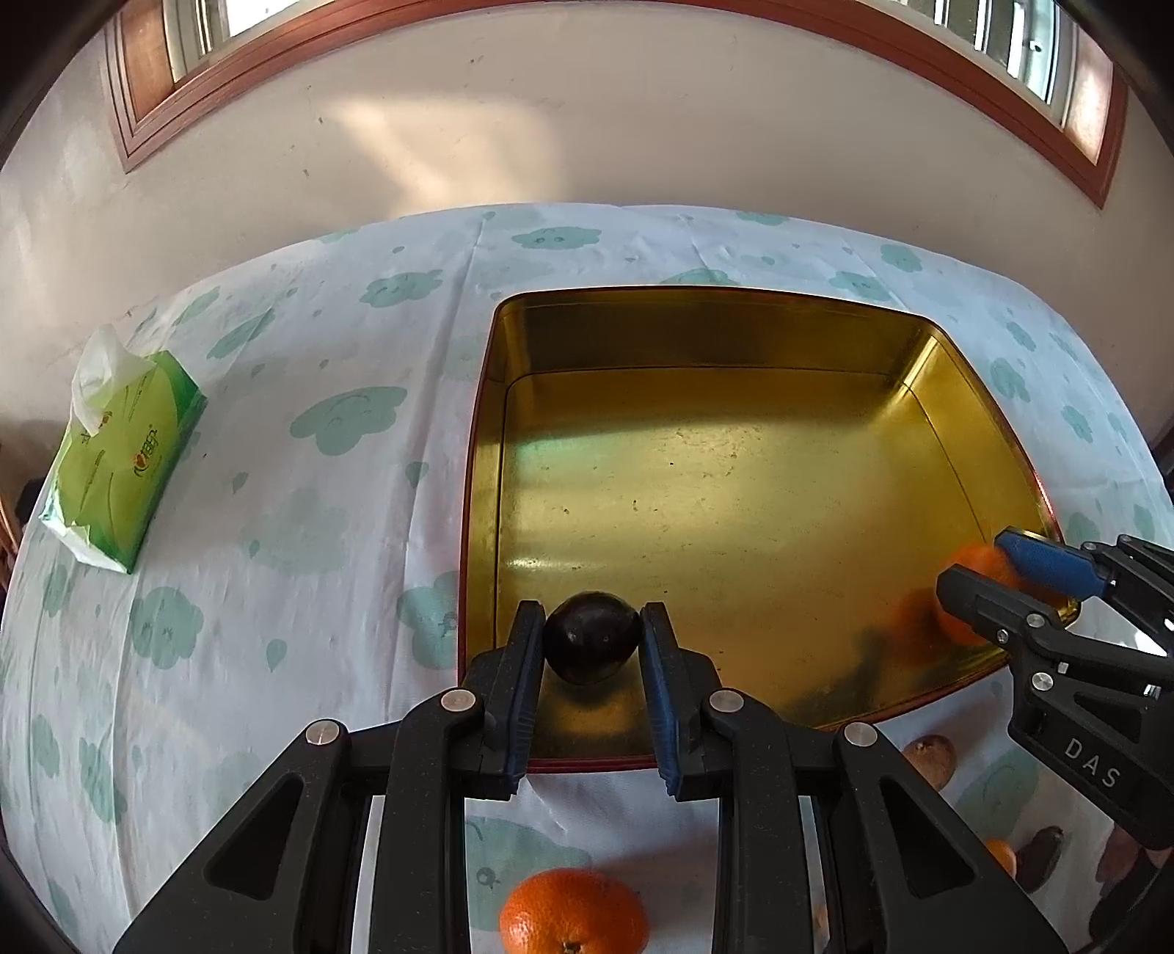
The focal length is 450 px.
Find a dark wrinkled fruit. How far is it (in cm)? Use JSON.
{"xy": [593, 634], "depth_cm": 10.8}
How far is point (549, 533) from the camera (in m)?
0.172
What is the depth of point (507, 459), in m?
0.192
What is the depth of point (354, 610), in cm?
15.5
